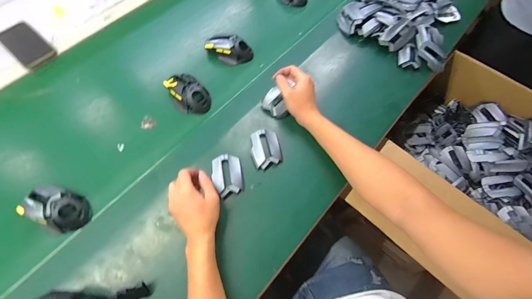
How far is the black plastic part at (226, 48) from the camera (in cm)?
62.9
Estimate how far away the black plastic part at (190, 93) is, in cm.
57.6
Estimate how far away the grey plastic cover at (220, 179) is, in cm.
50.2
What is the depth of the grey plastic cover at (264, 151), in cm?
52.8
